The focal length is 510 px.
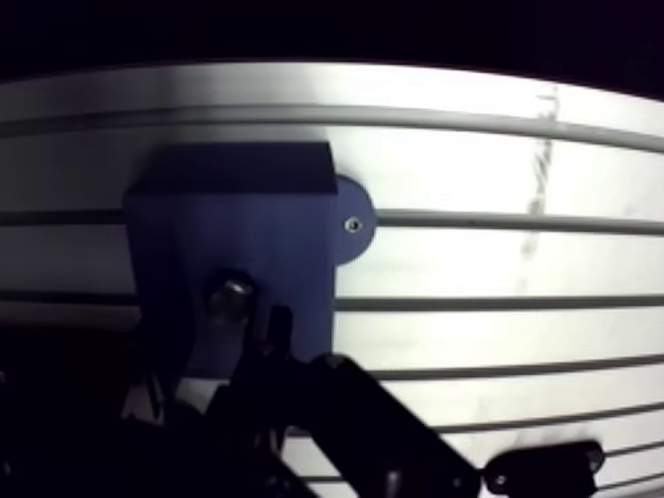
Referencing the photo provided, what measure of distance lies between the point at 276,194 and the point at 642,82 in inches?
8.16

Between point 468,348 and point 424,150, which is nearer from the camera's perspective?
point 424,150

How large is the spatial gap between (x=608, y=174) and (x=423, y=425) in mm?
202

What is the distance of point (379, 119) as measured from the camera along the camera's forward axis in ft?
0.752

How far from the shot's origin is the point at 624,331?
0.948 feet

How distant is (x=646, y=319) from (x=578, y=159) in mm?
131

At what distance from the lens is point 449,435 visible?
0.320 metres

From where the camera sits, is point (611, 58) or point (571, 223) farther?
point (571, 223)

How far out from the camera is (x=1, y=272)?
251mm

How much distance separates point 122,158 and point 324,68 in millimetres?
104

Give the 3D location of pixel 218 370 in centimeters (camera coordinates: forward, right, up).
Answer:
(19.3, -4.5, -4.8)

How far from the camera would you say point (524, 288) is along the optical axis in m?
0.269

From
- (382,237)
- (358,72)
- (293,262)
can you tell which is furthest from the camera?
(382,237)

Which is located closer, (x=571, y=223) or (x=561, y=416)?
(x=571, y=223)

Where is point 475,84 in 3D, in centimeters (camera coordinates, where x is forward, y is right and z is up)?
(21.9, 6.6, 7.6)

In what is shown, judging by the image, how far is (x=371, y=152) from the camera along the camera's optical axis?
233 millimetres

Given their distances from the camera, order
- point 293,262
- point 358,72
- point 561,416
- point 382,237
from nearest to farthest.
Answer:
point 293,262, point 358,72, point 382,237, point 561,416

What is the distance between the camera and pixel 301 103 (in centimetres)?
22.2

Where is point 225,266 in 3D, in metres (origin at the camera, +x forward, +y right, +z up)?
(0.177, -0.037, -0.006)

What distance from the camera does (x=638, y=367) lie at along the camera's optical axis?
1.004ft

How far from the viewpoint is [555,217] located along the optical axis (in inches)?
10.01

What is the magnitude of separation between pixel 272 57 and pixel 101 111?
0.284 feet

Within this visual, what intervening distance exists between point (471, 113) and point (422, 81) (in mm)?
30
